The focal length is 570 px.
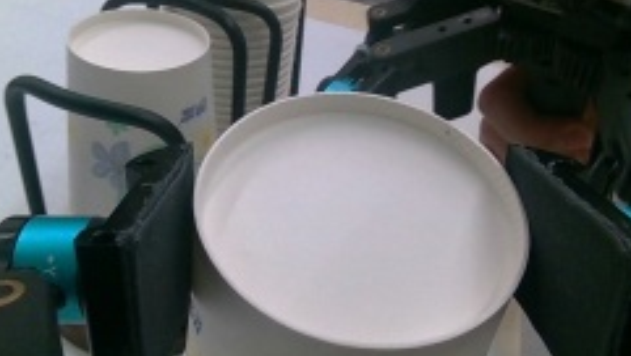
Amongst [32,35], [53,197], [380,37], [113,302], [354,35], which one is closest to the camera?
[113,302]

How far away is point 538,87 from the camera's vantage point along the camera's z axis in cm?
23.3

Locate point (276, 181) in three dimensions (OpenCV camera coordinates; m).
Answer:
(-0.007, 0.001, 0.097)

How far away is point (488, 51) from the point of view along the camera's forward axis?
0.216 m

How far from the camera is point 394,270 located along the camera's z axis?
8.6cm

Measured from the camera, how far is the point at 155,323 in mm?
78

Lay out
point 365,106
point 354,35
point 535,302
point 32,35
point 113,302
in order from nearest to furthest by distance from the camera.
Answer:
point 113,302
point 535,302
point 365,106
point 32,35
point 354,35

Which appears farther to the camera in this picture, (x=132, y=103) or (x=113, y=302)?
(x=132, y=103)

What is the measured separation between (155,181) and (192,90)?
0.131 metres

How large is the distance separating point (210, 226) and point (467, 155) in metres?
0.049

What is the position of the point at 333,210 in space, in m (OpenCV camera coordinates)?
(0.003, 0.005, 0.093)

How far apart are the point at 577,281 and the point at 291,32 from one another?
237mm

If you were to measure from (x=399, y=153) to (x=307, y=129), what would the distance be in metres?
0.018

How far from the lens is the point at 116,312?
72 millimetres

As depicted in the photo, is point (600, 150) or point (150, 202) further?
point (600, 150)

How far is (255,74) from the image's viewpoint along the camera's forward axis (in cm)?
28.8

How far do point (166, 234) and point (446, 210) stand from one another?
4.6 cm

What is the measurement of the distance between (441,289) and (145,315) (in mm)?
42

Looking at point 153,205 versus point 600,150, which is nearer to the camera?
point 153,205

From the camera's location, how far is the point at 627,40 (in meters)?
0.189

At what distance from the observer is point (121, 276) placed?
7.1 centimetres

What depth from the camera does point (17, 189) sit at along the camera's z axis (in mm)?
327

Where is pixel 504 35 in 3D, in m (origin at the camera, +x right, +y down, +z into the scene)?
(0.069, -0.053, 0.211)
